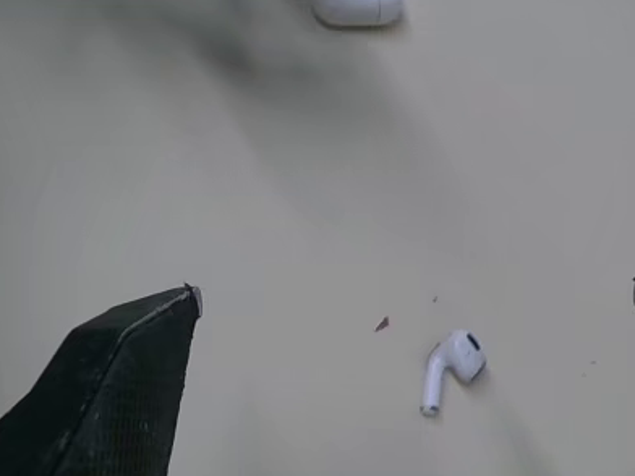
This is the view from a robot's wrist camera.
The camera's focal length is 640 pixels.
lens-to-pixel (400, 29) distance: 302 mm
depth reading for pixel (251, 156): 255 mm
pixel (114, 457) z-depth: 71 mm
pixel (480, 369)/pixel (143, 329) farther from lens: Pixel (480, 369)
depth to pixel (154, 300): 97 mm
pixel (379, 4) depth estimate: 287 mm
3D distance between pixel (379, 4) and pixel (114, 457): 258 mm
